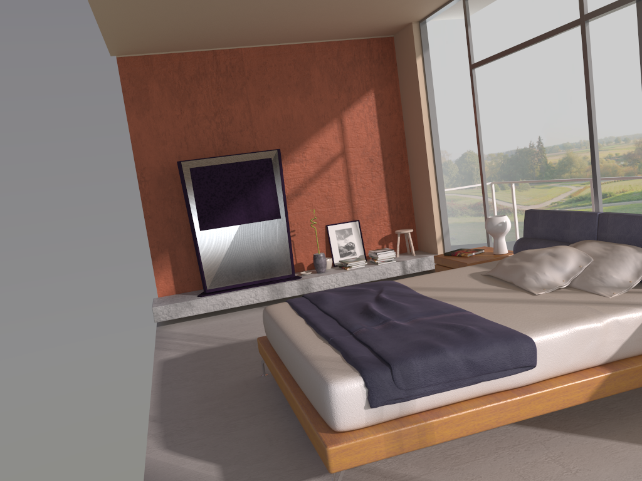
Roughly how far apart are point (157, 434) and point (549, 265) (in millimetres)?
2747

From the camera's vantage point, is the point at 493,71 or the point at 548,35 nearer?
the point at 548,35

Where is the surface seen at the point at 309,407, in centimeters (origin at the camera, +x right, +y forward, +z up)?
(-6, 288, -87)

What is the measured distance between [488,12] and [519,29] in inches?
54.9

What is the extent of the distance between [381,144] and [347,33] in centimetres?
146

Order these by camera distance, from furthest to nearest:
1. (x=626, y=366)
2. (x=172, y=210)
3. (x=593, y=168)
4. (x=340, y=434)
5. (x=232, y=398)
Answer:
(x=172, y=210)
(x=593, y=168)
(x=232, y=398)
(x=626, y=366)
(x=340, y=434)

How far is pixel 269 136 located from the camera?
699 cm

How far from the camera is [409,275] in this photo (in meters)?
7.42

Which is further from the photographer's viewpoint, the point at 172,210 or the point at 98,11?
the point at 172,210

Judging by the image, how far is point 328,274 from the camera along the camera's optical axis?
6.80 m

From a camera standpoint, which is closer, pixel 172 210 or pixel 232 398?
pixel 232 398

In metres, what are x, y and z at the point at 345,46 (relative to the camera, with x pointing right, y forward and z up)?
(0.32, 7.16, 2.50)

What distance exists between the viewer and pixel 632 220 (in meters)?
3.62

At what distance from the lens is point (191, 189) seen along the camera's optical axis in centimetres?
639

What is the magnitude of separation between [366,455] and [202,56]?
5.53 m

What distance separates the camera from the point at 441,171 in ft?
22.9

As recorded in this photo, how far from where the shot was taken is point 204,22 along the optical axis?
5.62 meters

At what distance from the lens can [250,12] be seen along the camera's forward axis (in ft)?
18.0

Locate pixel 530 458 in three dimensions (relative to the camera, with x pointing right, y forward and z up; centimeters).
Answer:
(102, 269, -105)

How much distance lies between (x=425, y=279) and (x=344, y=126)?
345 cm

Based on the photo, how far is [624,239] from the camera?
3.68 m

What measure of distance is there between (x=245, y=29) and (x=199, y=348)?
345 centimetres

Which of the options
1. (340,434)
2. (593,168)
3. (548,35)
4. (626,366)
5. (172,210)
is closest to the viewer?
(340,434)
